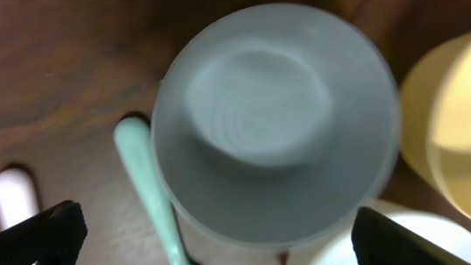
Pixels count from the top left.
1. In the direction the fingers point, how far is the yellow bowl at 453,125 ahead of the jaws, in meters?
0.101 metres
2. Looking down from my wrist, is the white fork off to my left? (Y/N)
Y
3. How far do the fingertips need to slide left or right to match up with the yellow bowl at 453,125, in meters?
Right by 0.161 metres
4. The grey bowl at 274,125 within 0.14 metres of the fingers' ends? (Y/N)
Y
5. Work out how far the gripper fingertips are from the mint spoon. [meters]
0.094 metres
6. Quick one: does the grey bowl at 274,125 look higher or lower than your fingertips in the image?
Higher
